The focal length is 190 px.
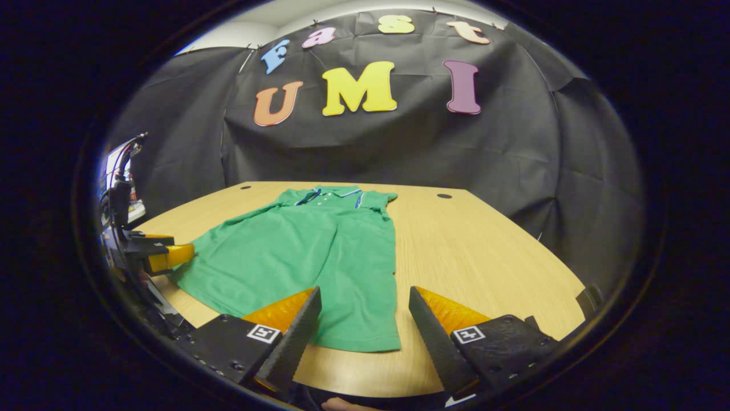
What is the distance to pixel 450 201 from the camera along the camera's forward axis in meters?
0.55

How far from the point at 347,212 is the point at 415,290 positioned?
1.097 ft

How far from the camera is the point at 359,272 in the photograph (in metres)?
0.23

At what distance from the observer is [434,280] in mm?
210

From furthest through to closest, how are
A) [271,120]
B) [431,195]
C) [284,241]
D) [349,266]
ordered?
[271,120] → [431,195] → [284,241] → [349,266]

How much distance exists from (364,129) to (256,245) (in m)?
0.66

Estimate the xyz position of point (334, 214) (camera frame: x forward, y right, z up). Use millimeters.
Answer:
(437, -78, -11)

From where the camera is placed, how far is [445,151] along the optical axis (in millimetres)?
665

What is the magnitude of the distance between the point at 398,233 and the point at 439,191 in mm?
420

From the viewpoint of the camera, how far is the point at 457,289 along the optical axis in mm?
188

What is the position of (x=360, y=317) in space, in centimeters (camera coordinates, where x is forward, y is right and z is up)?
(15.7, -0.7, -12.5)

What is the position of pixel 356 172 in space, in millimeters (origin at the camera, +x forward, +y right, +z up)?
(803, -45, 193)

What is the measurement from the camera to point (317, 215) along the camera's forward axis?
425 millimetres

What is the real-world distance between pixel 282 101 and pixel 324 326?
1.08 metres

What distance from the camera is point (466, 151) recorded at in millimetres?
631

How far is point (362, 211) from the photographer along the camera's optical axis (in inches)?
17.83

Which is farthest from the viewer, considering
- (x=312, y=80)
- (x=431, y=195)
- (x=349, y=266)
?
(x=312, y=80)

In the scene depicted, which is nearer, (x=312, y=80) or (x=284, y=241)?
(x=284, y=241)

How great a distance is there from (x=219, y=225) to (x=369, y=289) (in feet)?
1.29

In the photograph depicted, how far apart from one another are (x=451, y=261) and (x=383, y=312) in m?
0.14

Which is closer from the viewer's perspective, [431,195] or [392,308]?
[392,308]

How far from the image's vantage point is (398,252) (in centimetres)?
28.1

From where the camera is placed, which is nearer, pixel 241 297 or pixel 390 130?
pixel 241 297
